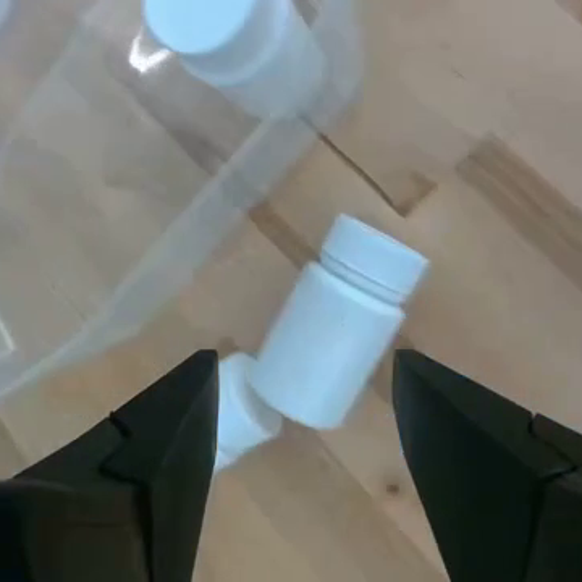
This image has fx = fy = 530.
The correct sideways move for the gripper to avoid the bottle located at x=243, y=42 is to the right.
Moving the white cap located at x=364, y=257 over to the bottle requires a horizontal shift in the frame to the left.
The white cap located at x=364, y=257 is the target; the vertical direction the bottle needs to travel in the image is down.
